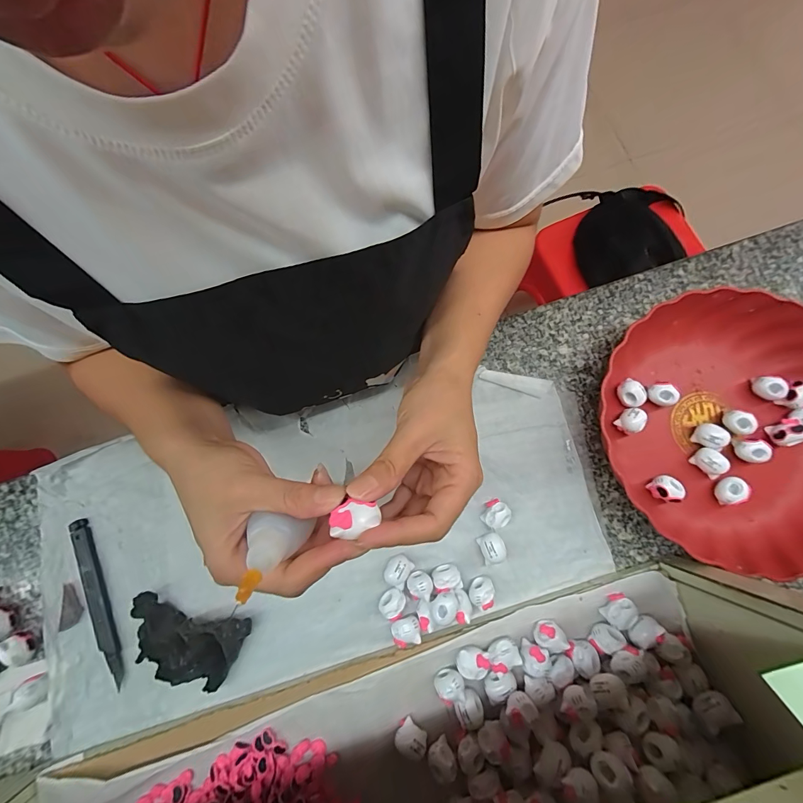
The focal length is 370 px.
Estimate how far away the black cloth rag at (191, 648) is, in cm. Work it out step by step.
Opposite edges: (132, 602), (250, 634)
True span across the view: about 10.5 cm
Apparent span = sqrt((250 - 132)^2 + (634 - 602)^2) = 122 px
Depth = focal length * true span / apparent span = 370 * 10.5 / 122 = 31.8 cm
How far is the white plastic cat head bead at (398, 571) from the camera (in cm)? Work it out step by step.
Opposite edges: (406, 556), (389, 585)
True span across the view: about 3.1 cm
Apparent span = sqrt((406 - 389)^2 + (585 - 556)^2) = 34 px
Depth = focal length * true span / apparent span = 370 * 3.1 / 34 = 33.7 cm
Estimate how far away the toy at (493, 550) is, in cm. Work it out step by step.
Opposite edges: (486, 533), (498, 563)
True span across the view: about 2.9 cm
Apparent span = sqrt((498 - 486)^2 + (563 - 533)^2) = 32 px
Depth = focal length * true span / apparent span = 370 * 2.9 / 32 = 33.5 cm
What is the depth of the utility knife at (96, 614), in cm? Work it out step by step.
Opposite edges: (78, 520), (120, 689)
True span across the view: about 15.7 cm
Apparent span = sqrt((120 - 78)^2 + (689 - 520)^2) = 174 px
Depth = focal length * true span / apparent span = 370 * 15.7 / 174 = 33.4 cm
